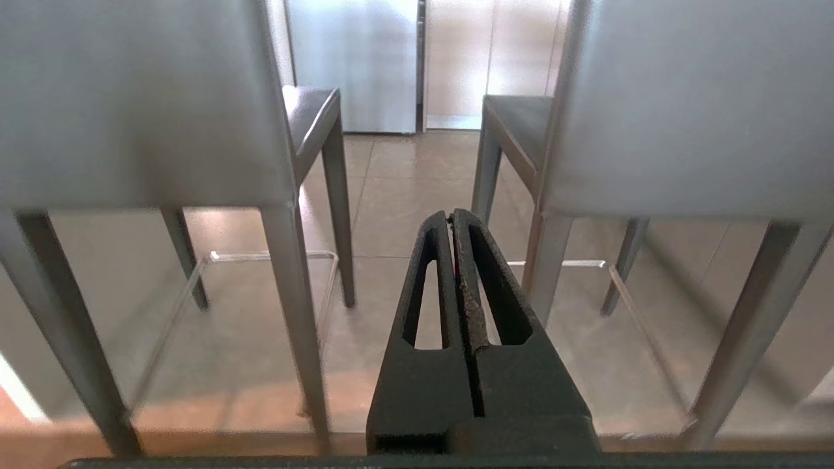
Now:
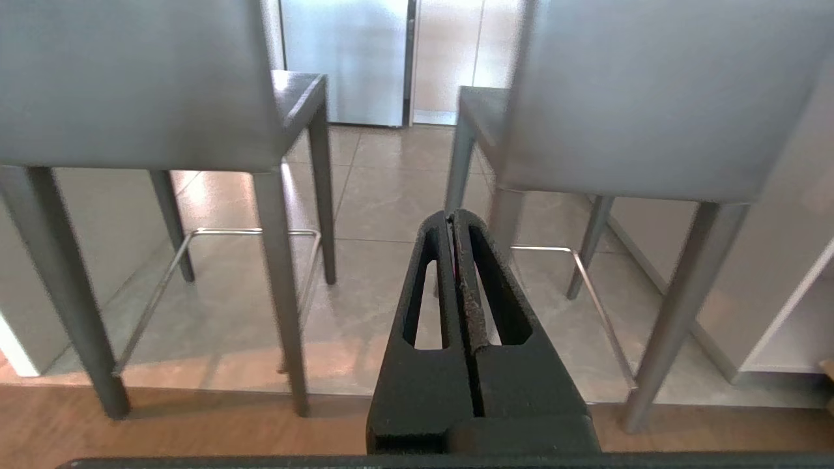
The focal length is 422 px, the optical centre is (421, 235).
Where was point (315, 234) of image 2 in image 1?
[332, 257]
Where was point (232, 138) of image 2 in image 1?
[239, 173]
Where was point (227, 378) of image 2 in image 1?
[245, 418]
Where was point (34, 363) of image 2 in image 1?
[43, 408]
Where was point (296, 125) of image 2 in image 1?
[310, 150]
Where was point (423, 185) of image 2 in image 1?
[441, 195]
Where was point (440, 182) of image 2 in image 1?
[458, 191]
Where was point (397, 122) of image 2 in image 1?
[410, 129]
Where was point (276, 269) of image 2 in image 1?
[293, 311]
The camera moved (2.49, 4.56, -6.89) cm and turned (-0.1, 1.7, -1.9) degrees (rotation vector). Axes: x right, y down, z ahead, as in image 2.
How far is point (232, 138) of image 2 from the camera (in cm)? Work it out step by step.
In image 1: (239, 173)
Lens distortion: small
Without the rotation = (239, 173) rotated by (0.1, -1.7, 1.9) degrees = (226, 165)
Parallax in y = 165 − 138 = 27 px
Pixels from centre = 165 − 235 = -70 px
Depth = (focal length × move down − pixels from centre × move ahead) / parallax = (422 × 4.56 − (-70) × (-6.89)) / 27 = (1924.32 − 482.3) / 27 = 1442.02 / 27 = 53.4 cm
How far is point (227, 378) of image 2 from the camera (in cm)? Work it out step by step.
In image 1: (245, 418)
Lens distortion: small
Without the rotation = (245, 418) rotated by (0.1, -1.7, 1.9) degrees = (224, 413)
Parallax in y = 413 − 378 = 35 px
Pixels from centre = 413 − 235 = 178 px
Depth = (focal length × move down − pixels from centre × move ahead) / parallax = (422 × 4.56 − 178 × (-6.89)) / 35 = (1924.32 − (-1226.42)) / 35 = 3150.74 / 35 = 90.0 cm
